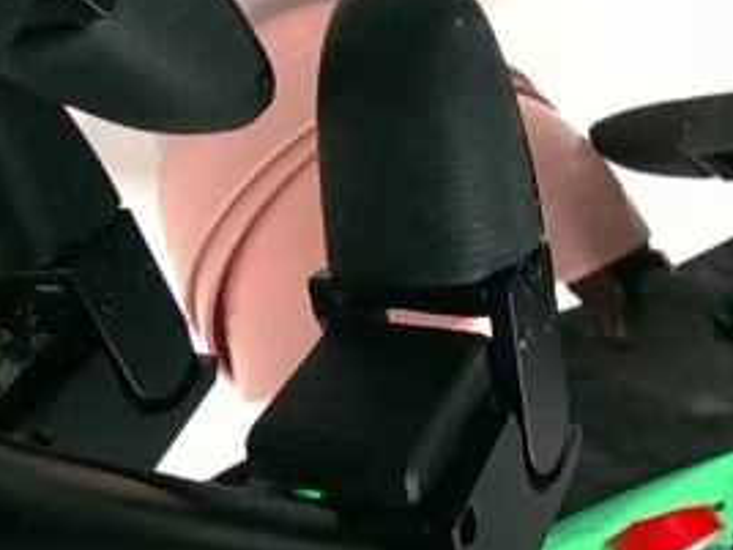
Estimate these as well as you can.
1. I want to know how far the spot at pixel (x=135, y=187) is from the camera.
14 inches
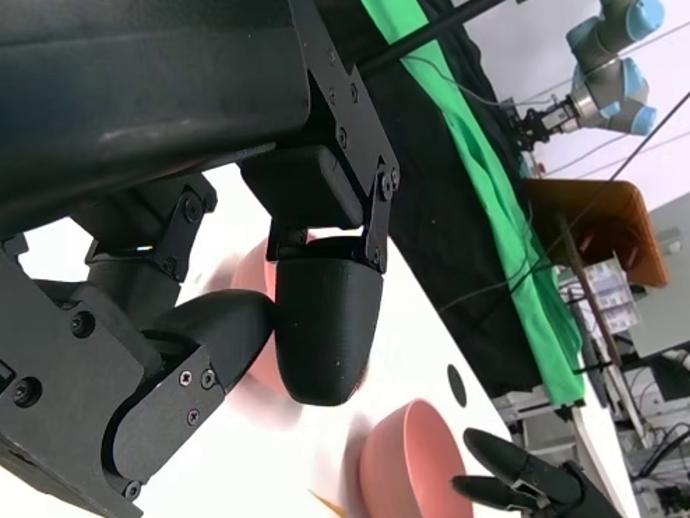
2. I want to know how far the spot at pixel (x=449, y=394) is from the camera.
27 inches
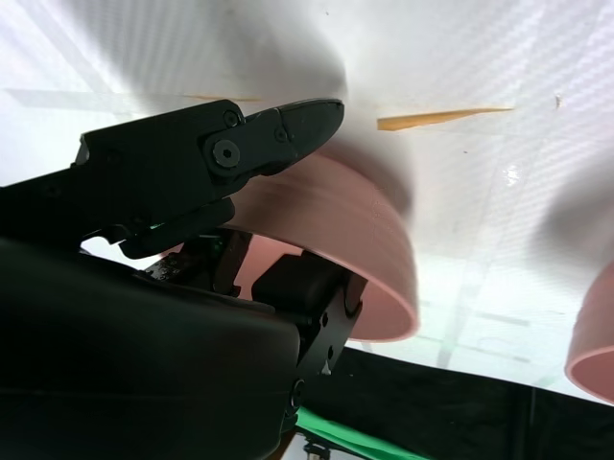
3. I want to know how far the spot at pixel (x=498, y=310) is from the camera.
10 inches
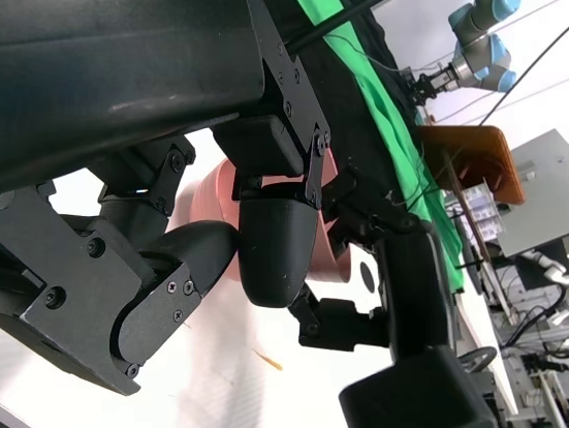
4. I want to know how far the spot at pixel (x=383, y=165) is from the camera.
38 inches
